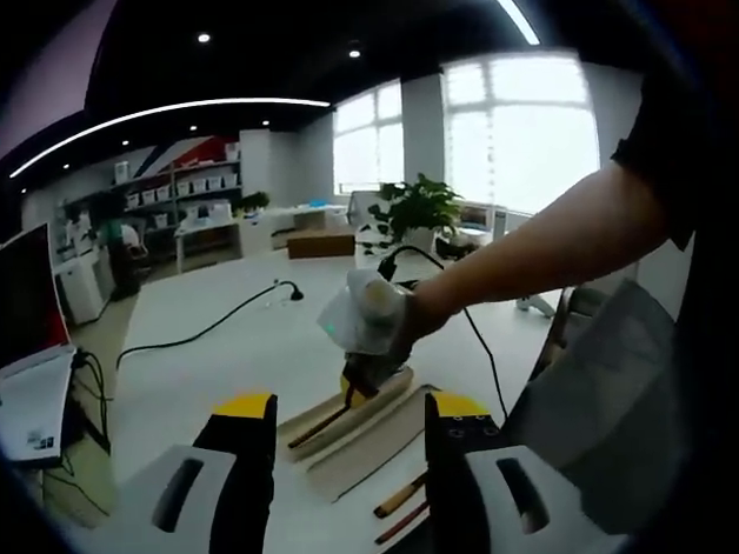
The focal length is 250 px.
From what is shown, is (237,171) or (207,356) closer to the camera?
(207,356)

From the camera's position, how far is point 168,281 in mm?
814

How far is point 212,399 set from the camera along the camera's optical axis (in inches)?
12.56

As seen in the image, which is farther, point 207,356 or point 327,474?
point 207,356

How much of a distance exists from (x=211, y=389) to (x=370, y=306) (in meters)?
0.355

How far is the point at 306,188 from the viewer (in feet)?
19.242

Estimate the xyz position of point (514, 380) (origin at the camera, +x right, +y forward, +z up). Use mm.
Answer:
(268, 371, -187)

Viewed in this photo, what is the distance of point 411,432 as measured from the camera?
0.294 metres

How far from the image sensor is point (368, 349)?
0.719 feet

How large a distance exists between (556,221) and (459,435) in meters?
0.196

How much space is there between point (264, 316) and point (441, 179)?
3129mm

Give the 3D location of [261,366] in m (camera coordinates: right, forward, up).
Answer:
(-0.202, 0.417, -0.168)

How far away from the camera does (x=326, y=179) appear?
5.194 m

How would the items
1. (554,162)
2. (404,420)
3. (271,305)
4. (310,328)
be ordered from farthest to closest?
(554,162) > (271,305) > (310,328) > (404,420)

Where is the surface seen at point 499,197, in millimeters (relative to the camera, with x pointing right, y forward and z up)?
(1552, 2573, 956)

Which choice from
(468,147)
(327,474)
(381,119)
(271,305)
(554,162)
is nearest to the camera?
(327,474)

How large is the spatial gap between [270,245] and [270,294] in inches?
98.44

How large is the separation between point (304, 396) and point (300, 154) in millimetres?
6603

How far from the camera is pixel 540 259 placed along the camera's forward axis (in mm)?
185

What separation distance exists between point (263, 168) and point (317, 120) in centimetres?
176.4

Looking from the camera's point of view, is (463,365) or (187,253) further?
(187,253)

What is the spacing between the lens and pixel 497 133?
232.2 centimetres

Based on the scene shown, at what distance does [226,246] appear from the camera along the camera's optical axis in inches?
176.59
